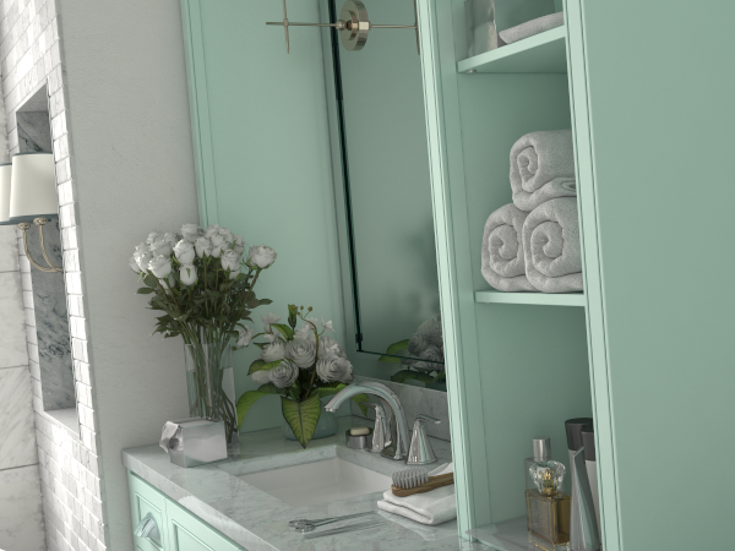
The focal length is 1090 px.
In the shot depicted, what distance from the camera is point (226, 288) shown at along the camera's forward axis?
9.90 ft

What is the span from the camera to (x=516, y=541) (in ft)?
6.13

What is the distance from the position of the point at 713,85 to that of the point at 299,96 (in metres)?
1.96

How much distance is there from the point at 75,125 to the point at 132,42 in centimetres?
30

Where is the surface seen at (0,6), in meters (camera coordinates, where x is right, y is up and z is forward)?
(-1.35, 1.00, 4.14)

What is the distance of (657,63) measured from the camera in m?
1.58

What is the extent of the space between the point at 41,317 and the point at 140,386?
3.13ft

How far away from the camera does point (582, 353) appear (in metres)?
2.06

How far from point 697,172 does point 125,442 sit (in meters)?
2.14

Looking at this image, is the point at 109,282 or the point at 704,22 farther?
the point at 109,282

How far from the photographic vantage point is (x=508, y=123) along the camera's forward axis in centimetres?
199

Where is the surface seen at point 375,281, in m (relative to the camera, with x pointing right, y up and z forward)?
(0.03, -0.02, 3.27)

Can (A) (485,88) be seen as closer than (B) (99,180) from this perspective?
Yes

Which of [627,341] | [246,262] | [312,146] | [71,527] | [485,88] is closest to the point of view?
[627,341]

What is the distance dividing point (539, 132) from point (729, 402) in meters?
0.53

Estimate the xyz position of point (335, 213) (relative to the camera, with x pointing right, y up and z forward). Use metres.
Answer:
(-0.10, 0.20, 3.47)

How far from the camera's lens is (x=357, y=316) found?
342cm

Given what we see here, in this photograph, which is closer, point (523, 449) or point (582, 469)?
point (582, 469)

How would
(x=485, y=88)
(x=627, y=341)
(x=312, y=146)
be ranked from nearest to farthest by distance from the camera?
(x=627, y=341)
(x=485, y=88)
(x=312, y=146)

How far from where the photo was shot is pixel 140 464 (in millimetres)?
3035

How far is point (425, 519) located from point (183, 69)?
1.77 meters

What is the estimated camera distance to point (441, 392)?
2919mm

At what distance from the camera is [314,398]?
3036 millimetres
